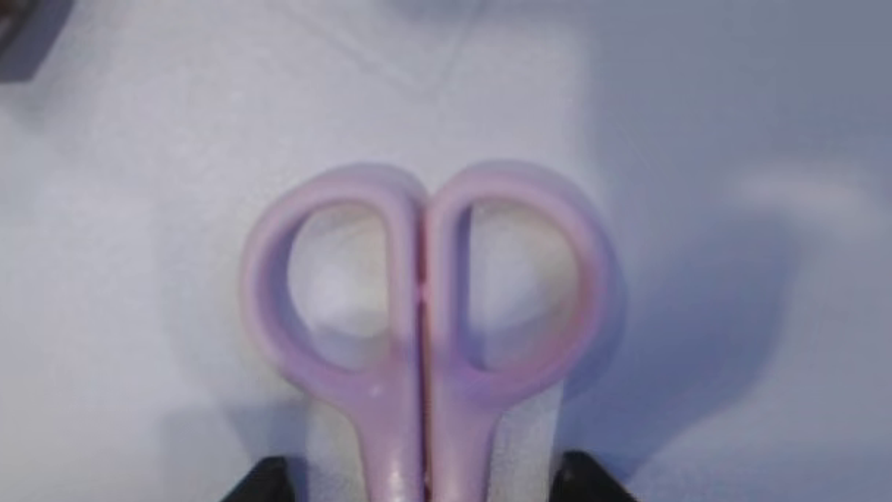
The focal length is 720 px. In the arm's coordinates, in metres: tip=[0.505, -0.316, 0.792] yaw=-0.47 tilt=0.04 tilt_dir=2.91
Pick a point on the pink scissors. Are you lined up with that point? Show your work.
Pink scissors: at (426, 426)
Where the gripper would land: (419, 476)
Gap right in the picture ≈ 0.002 m
Gap up in the picture ≈ 0.012 m
Picture right, in the arm's axes = (cos(yaw), sin(yaw)) = (cos(-0.47), sin(-0.47)) = (0.892, -0.453)
Picture up, in the arm's axes = (-sin(yaw), cos(yaw)) = (0.453, 0.892)
Move = gap right × picture right + gap up × picture up = 0.002 × (0.892, -0.453) + 0.012 × (0.453, 0.892) = (0.007, 0.010) m
Target = tip + move = (0.505, -0.316) + (0.007, 0.010) = (0.512, -0.306) m
Length of the move = √(0.007² + 0.010²) = 0.012 m
Lined up (within 0.02 m)? 0.012 < 0.02, so yes
